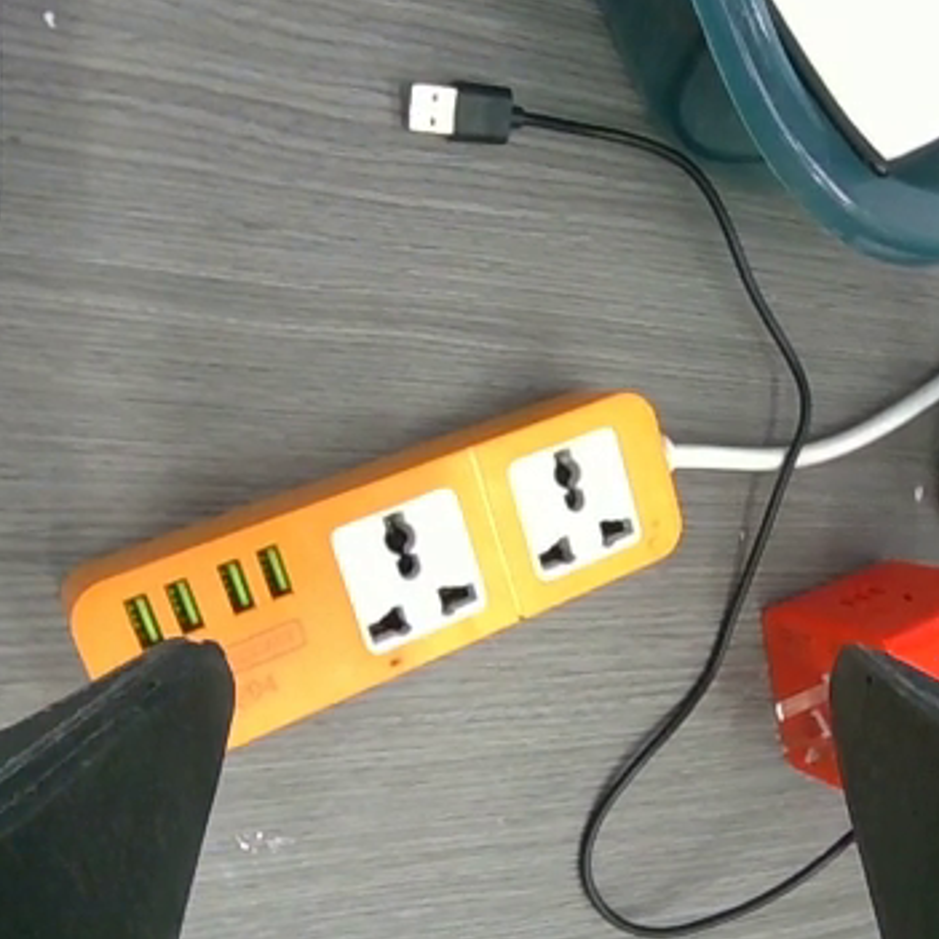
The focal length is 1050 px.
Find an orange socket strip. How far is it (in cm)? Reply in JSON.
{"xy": [338, 584], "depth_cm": 25.6}
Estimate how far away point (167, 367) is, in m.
0.261
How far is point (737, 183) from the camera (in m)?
0.331
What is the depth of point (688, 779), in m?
0.349
